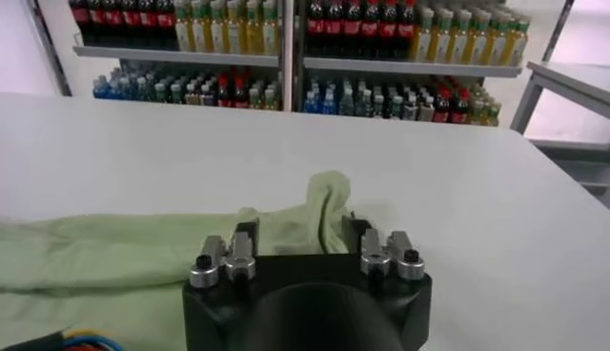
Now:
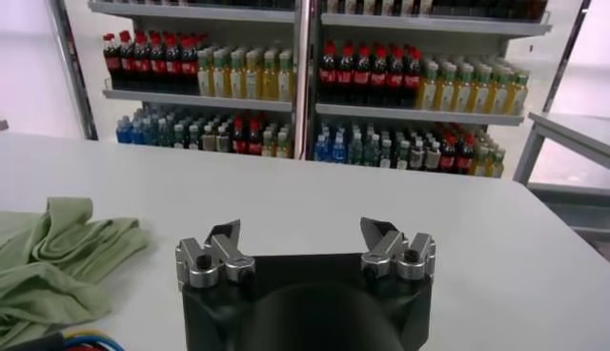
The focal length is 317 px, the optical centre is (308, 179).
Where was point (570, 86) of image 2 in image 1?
[571, 35]
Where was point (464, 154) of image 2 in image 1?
[459, 109]
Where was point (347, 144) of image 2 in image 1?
[338, 101]
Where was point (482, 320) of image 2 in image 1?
[475, 271]
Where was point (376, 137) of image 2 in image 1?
[368, 93]
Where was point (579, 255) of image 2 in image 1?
[578, 202]
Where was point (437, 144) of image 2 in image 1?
[431, 99]
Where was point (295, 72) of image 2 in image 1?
[281, 23]
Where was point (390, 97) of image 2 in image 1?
[382, 49]
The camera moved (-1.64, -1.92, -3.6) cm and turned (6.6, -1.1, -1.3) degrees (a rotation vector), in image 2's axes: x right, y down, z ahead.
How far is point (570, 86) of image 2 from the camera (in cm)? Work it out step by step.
In image 1: (571, 35)
Lens distortion: small
Corrected for the turn = (571, 35) rotated by (-6.6, 1.1, 1.3) degrees = (572, 81)
Shift in y = 81 − 86 = -5 px, too small to triangulate
Depth by eye ≈ 179.3 cm
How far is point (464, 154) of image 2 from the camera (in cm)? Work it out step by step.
In image 1: (459, 109)
Lens distortion: small
Corrected for the turn = (459, 109) rotated by (-6.6, 1.1, 1.3) degrees = (465, 149)
Shift in y = 149 − 154 = -5 px, too small to triangulate
Depth by eye ≈ 139.2 cm
